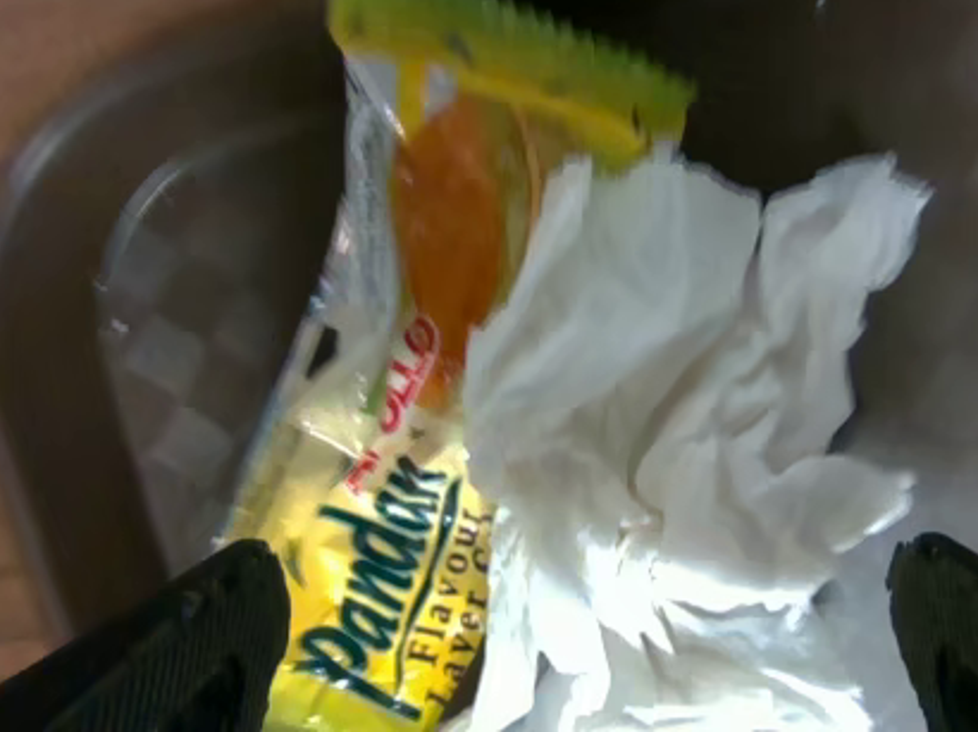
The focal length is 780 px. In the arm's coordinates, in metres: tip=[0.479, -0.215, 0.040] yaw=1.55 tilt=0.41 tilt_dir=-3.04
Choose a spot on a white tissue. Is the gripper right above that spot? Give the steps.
White tissue: at (659, 399)
Going straight down, the gripper lands at: (582, 534)
Gap right in the image ≈ 0.011 m
Gap up in the image ≈ 0.020 m
Image right, in the arm's axes = (cos(yaw), sin(yaw)) = (cos(1.55), sin(1.55)) = (0.021, 1.000)
Image up, in the arm's axes = (-sin(yaw), cos(yaw)) = (-1.000, 0.021)
Move = gap right × image right + gap up × image up = 0.011 × (0.021, 1.000) + 0.020 × (-1.000, 0.021) = (-0.020, 0.011) m
New position = tip + move = (0.479, -0.215) + (-0.020, 0.011) = (0.459, -0.204) m
Distance to move = √((-0.020)² + 0.011²) = 0.023 m
Lined up (within 0.02 m)? 0.023 ≥ 0.02, so no
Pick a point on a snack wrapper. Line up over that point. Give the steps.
Snack wrapper: at (494, 96)
Going straight down, the gripper lands at: (582, 534)
Gap right in the image ≈ -0.014 m
Gap up in the image ≈ 0.064 m
Image right, in the arm's axes = (cos(yaw), sin(yaw)) = (cos(1.55), sin(1.55)) = (0.021, 1.000)
Image up, in the arm's axes = (-sin(yaw), cos(yaw)) = (-1.000, 0.021)
Move = gap right × image right + gap up × image up = -0.014 × (0.021, 1.000) + 0.064 × (-1.000, 0.021) = (-0.064, -0.013) m
New position = tip + move = (0.479, -0.215) + (-0.064, -0.013) = (0.415, -0.228) m
Distance to move = √((-0.064)² + (-0.013)²) = 0.065 m
Lined up to begin with (within 0.02 m)? 0.065 ≥ 0.02, so no
